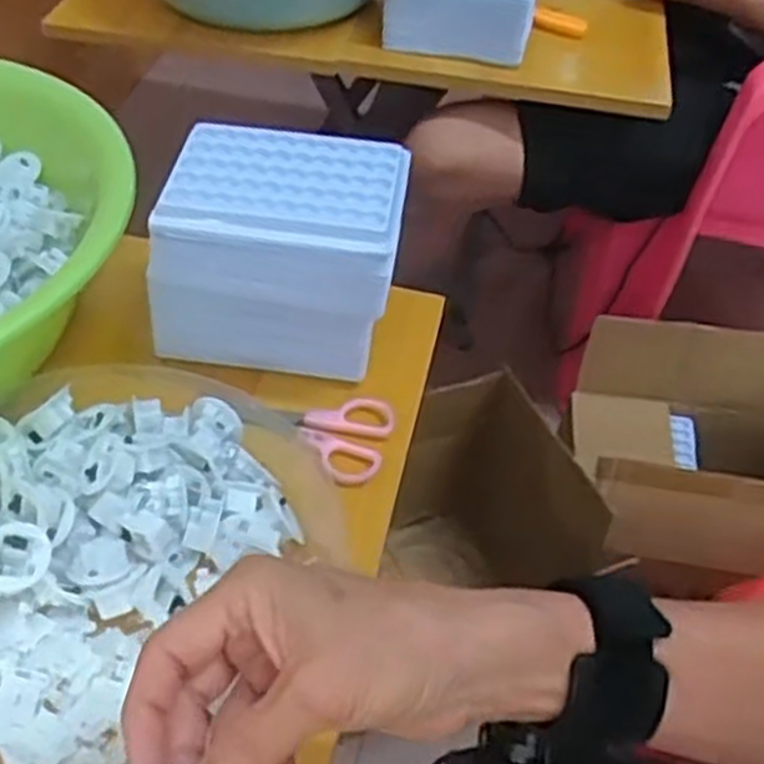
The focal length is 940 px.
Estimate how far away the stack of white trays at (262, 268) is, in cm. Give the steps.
Opposite edges: (148, 235), (395, 266)
True size ≈ 14.5 cm
Size in the image = √((395 − 148)² + (266 − 235)²) = 249 px
Distance = focal length × true size ÷ size in the image = 940 × 14.5 ÷ 249 = 54.7 cm
